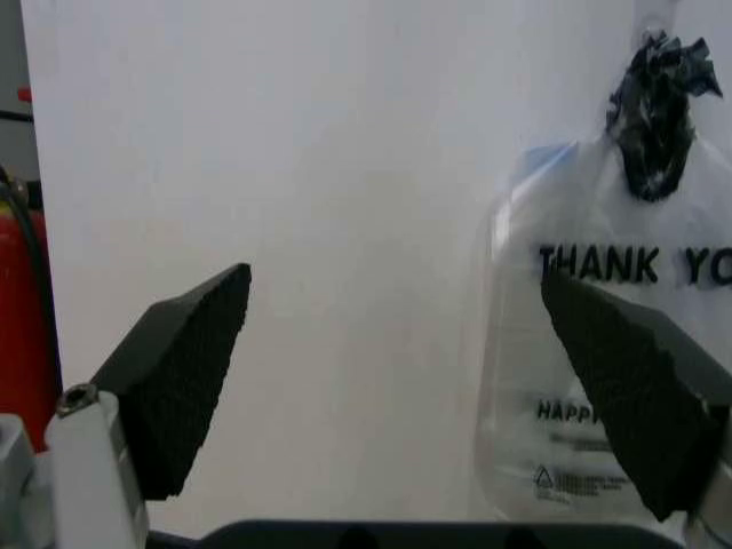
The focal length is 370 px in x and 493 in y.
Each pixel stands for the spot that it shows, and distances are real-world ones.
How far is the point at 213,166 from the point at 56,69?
0.234 m

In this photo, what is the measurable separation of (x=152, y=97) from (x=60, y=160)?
0.159 metres

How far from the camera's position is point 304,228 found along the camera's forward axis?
49.0 centimetres

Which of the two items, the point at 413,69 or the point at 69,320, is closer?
the point at 413,69

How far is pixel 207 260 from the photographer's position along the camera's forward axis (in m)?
0.513

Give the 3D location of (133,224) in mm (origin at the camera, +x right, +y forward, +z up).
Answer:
(-325, 517, 54)

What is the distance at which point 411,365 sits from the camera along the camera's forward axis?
50.5 centimetres

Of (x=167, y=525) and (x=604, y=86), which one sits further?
(x=167, y=525)

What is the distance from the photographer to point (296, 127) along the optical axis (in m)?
0.470

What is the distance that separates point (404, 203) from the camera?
47.1cm

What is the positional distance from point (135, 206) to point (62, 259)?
139 mm

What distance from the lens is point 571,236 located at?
1.411 feet

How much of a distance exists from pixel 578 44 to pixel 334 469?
20.42 inches

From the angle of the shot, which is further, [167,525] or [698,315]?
[167,525]

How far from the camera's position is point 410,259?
0.482m

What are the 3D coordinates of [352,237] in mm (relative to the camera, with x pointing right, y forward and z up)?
(-15, 485, 38)

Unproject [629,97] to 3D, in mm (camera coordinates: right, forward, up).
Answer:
(292, 405, 147)

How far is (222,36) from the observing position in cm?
46.1

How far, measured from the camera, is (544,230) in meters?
0.429

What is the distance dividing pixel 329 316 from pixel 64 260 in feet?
1.309

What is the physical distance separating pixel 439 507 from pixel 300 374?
0.249 metres
